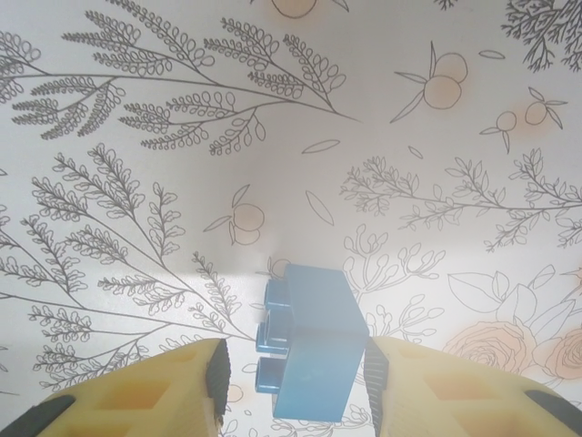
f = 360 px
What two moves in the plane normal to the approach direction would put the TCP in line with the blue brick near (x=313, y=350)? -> right 0.4 cm; up 0.5 cm
